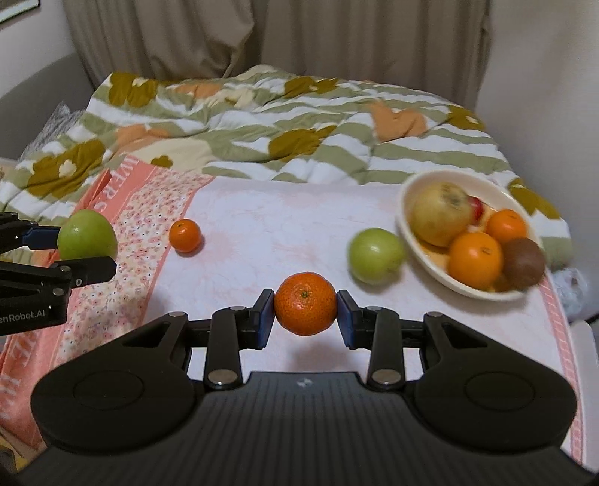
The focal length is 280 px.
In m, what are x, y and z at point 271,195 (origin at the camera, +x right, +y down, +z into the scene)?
(-0.040, -0.044, 0.354)

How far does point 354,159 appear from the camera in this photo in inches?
26.30

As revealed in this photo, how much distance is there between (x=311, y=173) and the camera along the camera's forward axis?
61.3 cm

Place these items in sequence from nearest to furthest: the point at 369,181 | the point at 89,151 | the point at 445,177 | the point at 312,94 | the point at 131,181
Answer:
the point at 445,177
the point at 131,181
the point at 369,181
the point at 89,151
the point at 312,94

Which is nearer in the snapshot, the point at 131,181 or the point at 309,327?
the point at 309,327

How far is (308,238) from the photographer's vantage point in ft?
1.005

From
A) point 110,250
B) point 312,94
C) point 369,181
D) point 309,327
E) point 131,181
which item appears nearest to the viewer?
point 309,327

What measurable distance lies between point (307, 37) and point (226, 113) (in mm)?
665

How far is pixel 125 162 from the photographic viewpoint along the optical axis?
399 millimetres

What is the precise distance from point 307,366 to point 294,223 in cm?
16.2

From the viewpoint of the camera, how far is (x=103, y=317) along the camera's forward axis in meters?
0.234

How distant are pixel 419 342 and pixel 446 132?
3.033 feet

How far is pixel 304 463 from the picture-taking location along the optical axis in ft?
0.111

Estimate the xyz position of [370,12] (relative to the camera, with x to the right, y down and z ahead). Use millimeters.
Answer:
(303, -985, 953)

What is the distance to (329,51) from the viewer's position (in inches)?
45.49

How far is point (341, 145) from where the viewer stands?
678 mm

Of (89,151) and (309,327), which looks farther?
(89,151)

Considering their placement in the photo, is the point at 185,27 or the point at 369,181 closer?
the point at 369,181

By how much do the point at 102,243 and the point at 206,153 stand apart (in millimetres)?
604

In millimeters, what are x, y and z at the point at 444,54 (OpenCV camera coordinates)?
(708, -880, 1057)

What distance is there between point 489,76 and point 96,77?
6.711 ft

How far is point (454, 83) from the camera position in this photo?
3.814 ft

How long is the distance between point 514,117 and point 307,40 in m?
0.996
